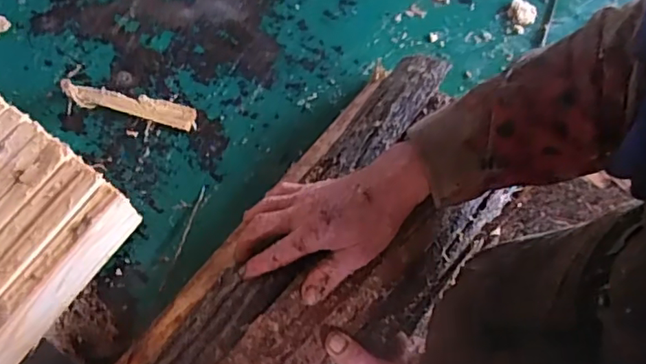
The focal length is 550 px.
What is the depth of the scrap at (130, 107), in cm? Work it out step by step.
Opposite edges: (61, 89), (196, 121)
Physical span ≈ 15.9 cm
Span in pixels = √((196 − 61)² + (121 − 89)²) = 139 px
Depth = focal length × physical span / span in pixels = 550 × 15.9 / 139 = 62.9 cm
